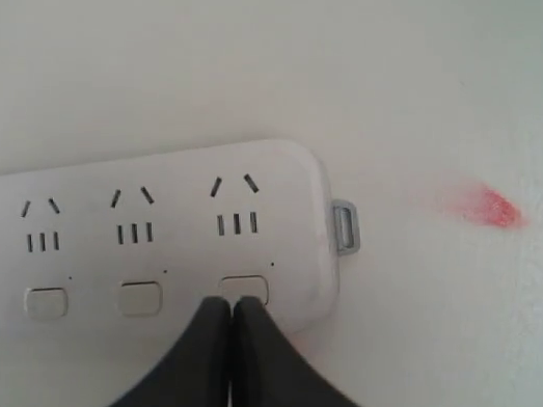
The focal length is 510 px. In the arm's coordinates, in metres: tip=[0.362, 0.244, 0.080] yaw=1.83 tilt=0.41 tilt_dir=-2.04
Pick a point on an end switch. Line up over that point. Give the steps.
End switch: pixel (251, 286)
Spot straight below the gripper: (282, 298)
Offset right in the image ~ -0.011 m
Offset up in the image ~ 0.004 m
Image right, in the arm's axes = (cos(yaw), sin(yaw)) = (cos(1.83), sin(1.83)) = (-0.256, 0.967)
Image up, in the arm's axes = (-sin(yaw), cos(yaw)) = (-0.967, -0.256)
Move = offset right * image right + offset up * image up = -0.011 * (-0.256, 0.967) + 0.004 * (-0.967, -0.256) = (-0.001, -0.012) m
New position = tip + move = (0.362, 0.244) + (-0.001, -0.012) = (0.361, 0.232) m
Length of the move = sqrt((-0.001)**2 + (-0.012)**2) = 0.012 m
Already lined up (within 0.02 m)? 0.012 < 0.02, so yes
